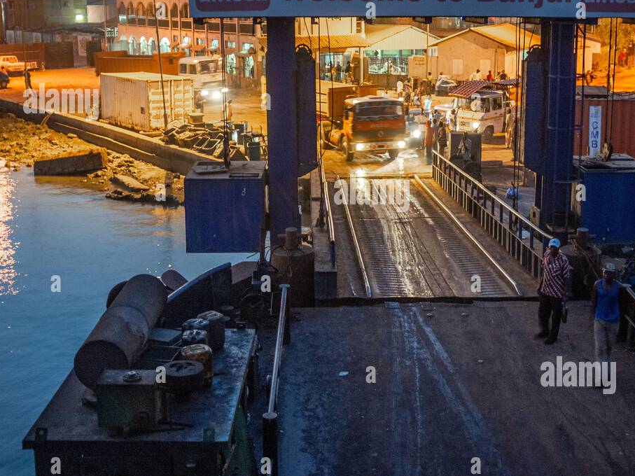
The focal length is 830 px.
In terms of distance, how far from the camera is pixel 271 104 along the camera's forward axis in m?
14.6

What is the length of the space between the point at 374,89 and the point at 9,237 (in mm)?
18120

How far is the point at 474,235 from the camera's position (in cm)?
1864

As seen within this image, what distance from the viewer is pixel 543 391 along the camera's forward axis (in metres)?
10.6

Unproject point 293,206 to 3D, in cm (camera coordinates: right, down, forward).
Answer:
(-43, -57, 1512)

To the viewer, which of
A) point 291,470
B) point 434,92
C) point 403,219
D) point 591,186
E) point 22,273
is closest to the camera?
point 291,470

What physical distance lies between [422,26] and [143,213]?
35871mm

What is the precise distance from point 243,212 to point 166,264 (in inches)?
597

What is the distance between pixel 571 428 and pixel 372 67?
5534cm

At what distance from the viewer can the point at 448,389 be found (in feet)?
35.3

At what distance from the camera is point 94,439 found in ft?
24.3

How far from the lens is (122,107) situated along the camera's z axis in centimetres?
4565

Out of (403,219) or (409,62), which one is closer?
(403,219)

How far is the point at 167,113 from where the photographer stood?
43.8 metres

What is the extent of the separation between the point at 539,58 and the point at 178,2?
5673 centimetres

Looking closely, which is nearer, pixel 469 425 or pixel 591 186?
pixel 469 425

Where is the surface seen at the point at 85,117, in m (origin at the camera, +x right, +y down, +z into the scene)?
(-13.74, -7.17, 50.25)

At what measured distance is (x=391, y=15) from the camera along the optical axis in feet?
45.2

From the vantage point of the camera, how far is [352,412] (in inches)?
402

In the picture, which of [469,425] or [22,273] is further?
[22,273]

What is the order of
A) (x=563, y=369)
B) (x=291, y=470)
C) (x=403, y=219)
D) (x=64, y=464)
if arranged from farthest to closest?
(x=403, y=219) → (x=563, y=369) → (x=291, y=470) → (x=64, y=464)

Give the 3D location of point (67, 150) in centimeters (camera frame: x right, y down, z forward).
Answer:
(-1379, -483, 4700)

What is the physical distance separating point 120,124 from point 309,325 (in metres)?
35.7
